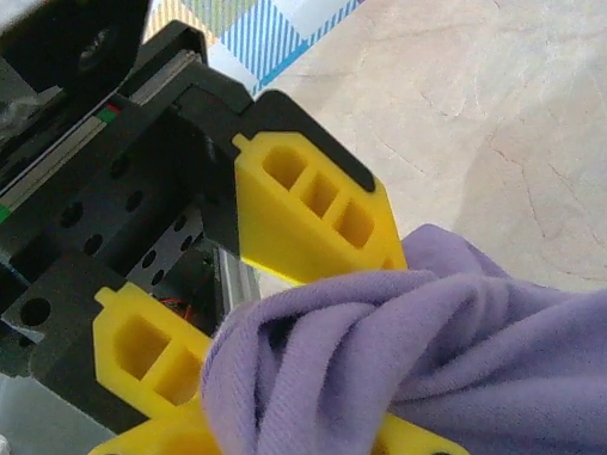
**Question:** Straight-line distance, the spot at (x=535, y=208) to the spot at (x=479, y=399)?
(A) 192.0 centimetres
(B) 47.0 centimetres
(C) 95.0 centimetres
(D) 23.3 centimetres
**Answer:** D

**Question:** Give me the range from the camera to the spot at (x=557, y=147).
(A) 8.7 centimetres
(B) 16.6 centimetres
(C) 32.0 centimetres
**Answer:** C

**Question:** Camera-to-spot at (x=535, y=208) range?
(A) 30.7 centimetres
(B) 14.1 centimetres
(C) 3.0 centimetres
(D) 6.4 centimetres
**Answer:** A

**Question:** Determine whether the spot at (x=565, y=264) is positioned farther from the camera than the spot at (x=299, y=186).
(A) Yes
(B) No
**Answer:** A

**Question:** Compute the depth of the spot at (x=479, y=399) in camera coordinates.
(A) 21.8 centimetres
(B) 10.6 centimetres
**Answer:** B

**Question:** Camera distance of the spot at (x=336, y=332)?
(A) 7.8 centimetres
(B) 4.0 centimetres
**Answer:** A

